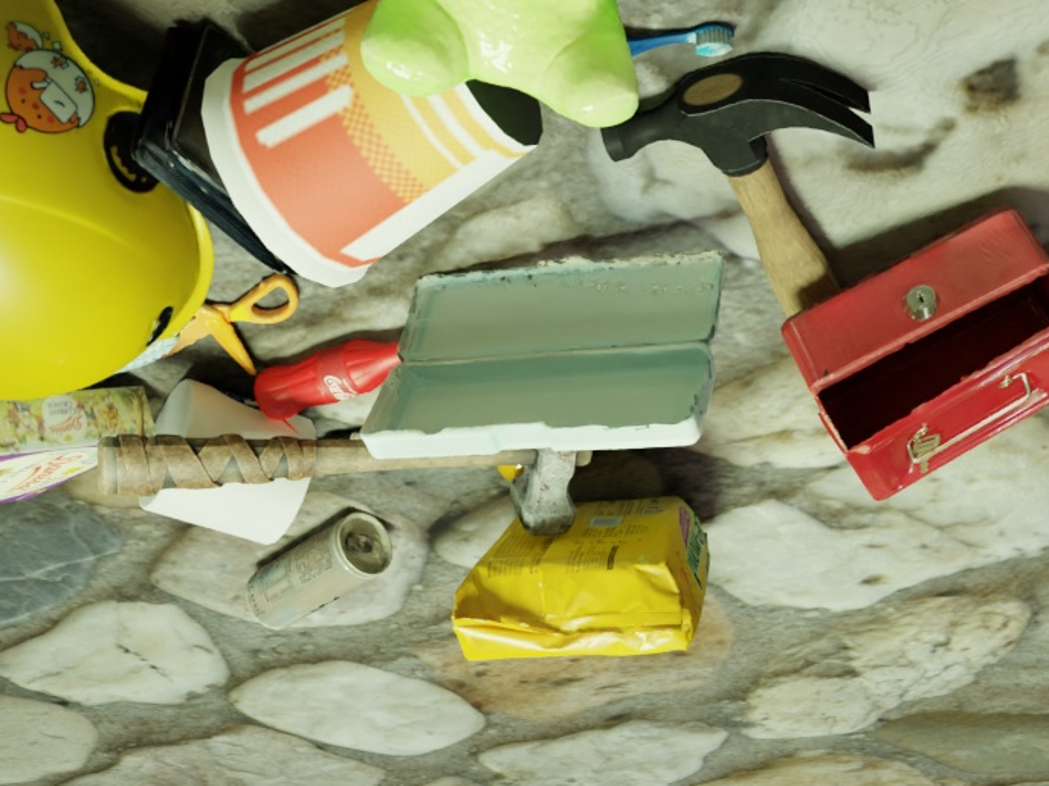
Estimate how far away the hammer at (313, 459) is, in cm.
90.4
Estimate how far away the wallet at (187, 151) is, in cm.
71.3
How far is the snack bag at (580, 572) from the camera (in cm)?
99.2
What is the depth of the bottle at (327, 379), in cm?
91.5
